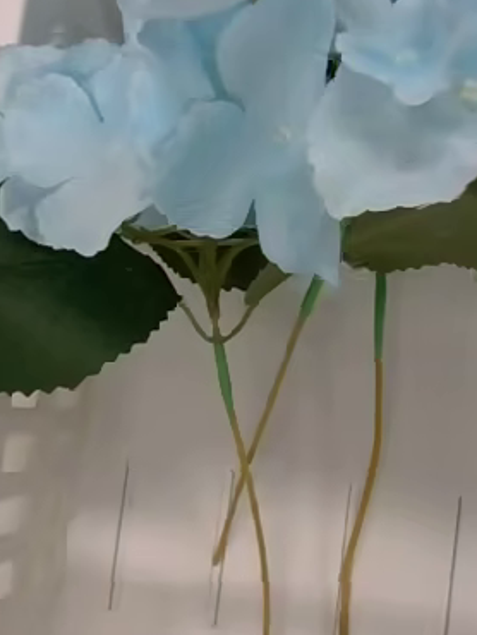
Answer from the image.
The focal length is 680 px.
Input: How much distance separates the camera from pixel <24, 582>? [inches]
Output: 11 in
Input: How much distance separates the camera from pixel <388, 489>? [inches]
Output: 12 in
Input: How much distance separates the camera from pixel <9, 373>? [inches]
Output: 9 in
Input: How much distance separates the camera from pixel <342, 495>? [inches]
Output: 12 in
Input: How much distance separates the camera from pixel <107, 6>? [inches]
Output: 12 in
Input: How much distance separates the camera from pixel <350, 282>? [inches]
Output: 13 in
